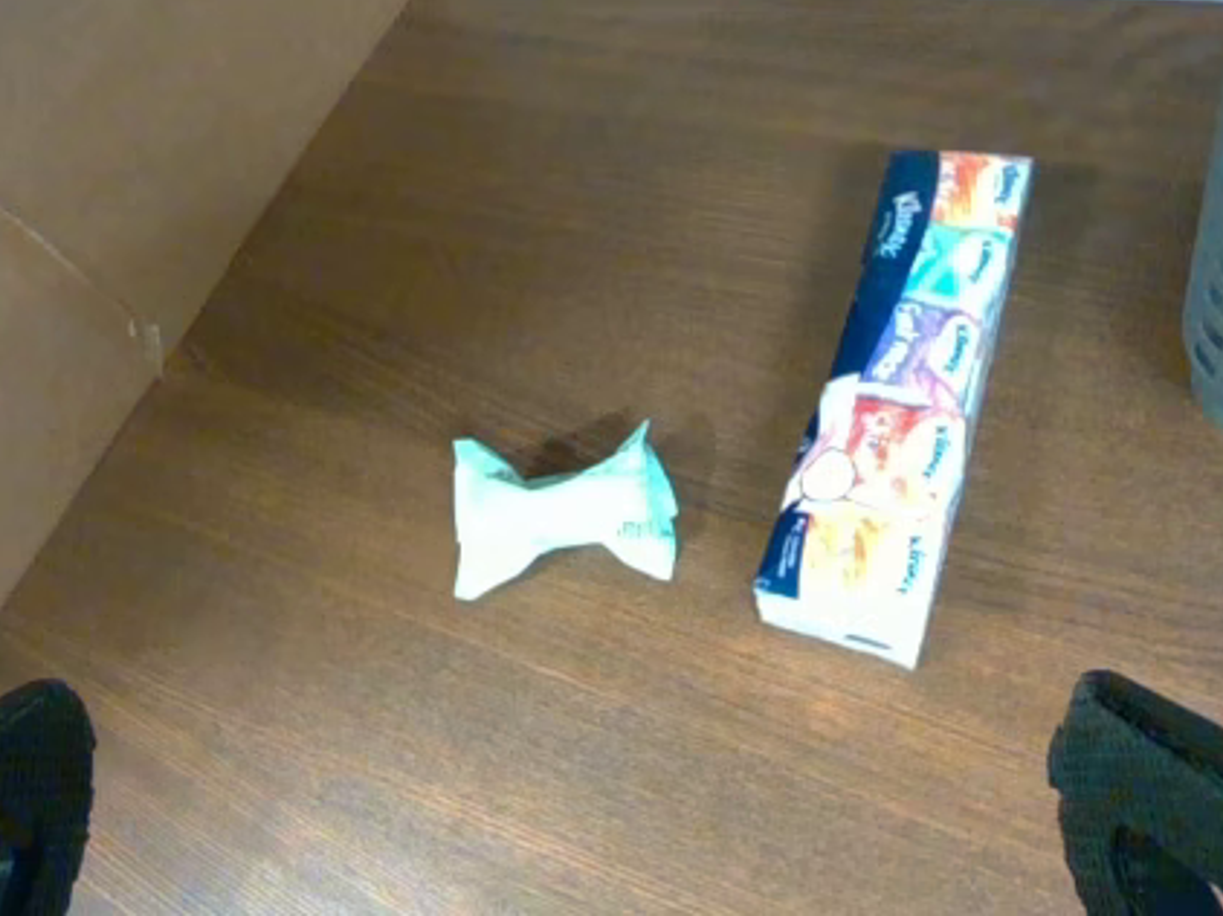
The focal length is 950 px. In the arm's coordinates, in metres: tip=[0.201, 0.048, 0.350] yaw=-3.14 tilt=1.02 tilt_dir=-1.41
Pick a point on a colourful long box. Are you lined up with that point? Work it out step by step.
Colourful long box: at (847, 578)
Going straight down, the gripper lands at: (812, 907)
Offset right in the picture ≈ 0.030 m
Offset up in the picture ≈ 0.123 m
Picture right, in the arm's axes = (cos(yaw), sin(yaw)) = (cos(-3.14), sin(-3.14)) = (-1.000, -0.002)
Picture up, in the arm's axes = (-sin(yaw), cos(yaw)) = (0.002, -1.000)
Move = offset right × picture right + offset up × picture up = 0.030 × (-1.000, -0.002) + 0.123 × (0.002, -1.000) = (-0.030, -0.123) m
New position = tip + move = (0.201, 0.048) + (-0.030, -0.123) = (0.171, -0.075) m
Distance to move = √((-0.030)² + (-0.123)²) = 0.127 m
Lined up (within 0.02 m)? 0.127 ≥ 0.02, so no
